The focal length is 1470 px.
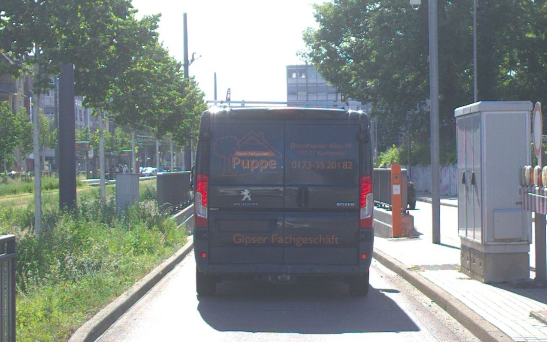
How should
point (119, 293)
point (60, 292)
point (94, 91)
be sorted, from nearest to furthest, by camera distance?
point (60, 292) < point (119, 293) < point (94, 91)

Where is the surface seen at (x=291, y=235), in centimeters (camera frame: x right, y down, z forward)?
(19, 69, 1584)

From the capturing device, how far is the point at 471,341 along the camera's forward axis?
485 inches

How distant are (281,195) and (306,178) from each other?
0.33m

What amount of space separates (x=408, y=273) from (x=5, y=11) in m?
8.06

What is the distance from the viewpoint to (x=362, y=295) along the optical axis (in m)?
16.6

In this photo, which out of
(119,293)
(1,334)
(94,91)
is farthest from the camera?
(94,91)

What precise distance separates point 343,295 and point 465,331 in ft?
12.9

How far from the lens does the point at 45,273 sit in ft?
51.3

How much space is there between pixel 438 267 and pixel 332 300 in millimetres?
3635

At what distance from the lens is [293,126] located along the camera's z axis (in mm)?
15863

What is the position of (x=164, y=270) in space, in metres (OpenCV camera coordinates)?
(-1.42, 1.28, 19.15)

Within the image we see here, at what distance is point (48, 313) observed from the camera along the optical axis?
13.3 m

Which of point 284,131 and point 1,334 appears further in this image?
point 284,131

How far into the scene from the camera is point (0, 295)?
9.94 m

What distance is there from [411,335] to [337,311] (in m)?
2.04

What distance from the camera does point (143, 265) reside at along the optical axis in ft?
61.6

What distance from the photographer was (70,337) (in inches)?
467

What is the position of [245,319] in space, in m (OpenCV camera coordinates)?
(-0.27, 1.41, 14.14)

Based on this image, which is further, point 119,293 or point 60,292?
point 119,293

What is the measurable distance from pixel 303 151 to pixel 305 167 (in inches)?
7.2

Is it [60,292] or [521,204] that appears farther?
[521,204]

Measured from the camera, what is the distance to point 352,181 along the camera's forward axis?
15844 millimetres
